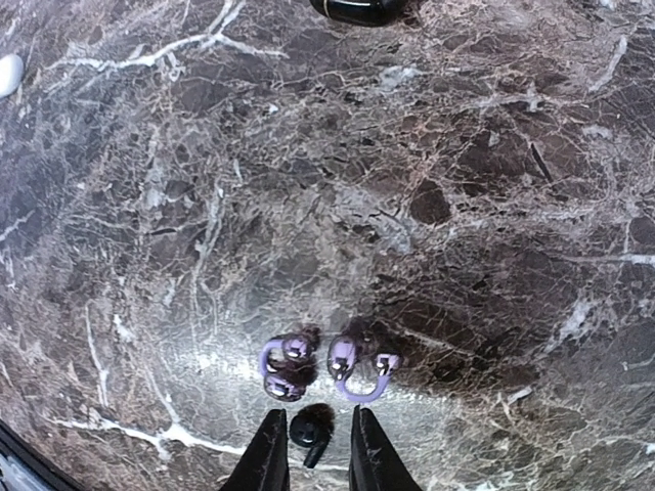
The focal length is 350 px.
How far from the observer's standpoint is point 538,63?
112 millimetres

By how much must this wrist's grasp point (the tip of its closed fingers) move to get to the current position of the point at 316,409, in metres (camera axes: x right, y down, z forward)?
(-0.001, 0.021, 0.052)

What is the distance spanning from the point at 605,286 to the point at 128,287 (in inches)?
9.14

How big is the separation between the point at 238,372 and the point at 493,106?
0.162 metres

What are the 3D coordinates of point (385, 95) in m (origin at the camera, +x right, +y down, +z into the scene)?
(0.028, -0.061, 0.132)

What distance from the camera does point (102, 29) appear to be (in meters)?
0.182

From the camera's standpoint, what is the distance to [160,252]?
0.167 meters

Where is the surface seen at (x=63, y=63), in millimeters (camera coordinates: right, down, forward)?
(-196, -141, 196)

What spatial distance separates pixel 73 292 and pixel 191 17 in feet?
0.610

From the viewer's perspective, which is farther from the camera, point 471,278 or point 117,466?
point 117,466

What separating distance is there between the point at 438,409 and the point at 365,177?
10.1 centimetres

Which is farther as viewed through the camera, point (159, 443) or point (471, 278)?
point (159, 443)

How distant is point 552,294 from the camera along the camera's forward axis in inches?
4.57

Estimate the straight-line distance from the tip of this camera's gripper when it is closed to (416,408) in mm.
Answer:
59

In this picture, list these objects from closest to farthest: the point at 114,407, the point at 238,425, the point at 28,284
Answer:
the point at 238,425, the point at 114,407, the point at 28,284

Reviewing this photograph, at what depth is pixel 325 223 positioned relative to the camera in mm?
142

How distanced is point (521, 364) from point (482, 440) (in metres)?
0.038

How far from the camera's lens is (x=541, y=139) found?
0.115 m

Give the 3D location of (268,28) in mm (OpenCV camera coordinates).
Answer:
(-24, -105, 146)

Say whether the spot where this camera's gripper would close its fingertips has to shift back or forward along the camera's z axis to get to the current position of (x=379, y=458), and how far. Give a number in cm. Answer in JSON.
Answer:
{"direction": "back", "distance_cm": 2.3}

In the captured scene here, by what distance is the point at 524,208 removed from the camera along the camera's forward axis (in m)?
0.119

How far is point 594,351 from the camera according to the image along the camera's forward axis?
110 millimetres

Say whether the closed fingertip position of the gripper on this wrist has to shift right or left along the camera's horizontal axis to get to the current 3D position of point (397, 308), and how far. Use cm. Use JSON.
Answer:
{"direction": "right", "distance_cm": 3.1}

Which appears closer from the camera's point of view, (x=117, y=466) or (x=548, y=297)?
(x=548, y=297)

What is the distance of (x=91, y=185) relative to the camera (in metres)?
0.183

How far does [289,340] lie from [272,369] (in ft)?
0.056

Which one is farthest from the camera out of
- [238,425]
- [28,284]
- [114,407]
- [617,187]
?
[28,284]
